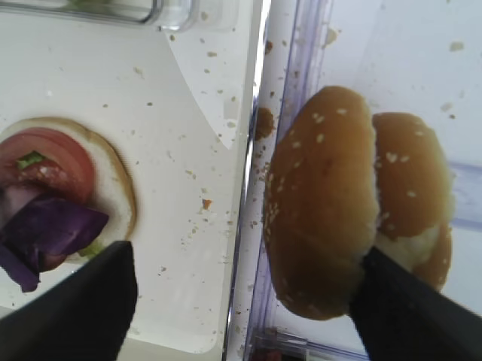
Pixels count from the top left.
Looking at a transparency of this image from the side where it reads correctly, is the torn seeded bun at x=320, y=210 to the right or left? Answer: Right.
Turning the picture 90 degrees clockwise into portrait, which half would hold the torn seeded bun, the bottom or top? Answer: Bottom.
